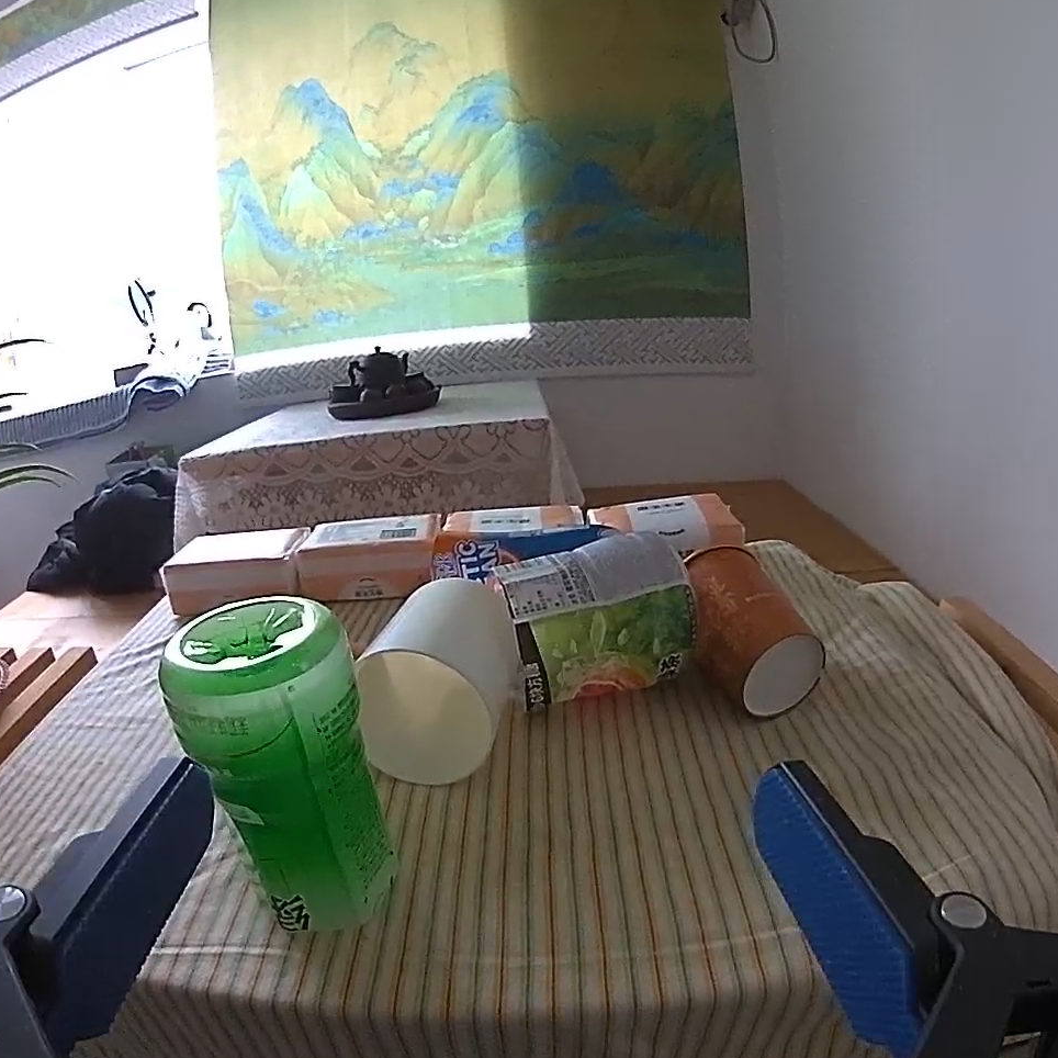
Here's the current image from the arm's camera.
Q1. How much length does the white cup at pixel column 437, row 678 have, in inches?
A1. 4.2in

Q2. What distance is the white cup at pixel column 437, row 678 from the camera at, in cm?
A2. 29.0cm

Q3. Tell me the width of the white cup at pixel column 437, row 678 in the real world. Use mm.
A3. 67mm

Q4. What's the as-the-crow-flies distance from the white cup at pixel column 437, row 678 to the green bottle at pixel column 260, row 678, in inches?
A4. 4.4in

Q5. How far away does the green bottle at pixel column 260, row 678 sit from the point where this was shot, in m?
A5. 0.190m

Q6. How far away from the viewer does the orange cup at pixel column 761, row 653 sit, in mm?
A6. 312mm

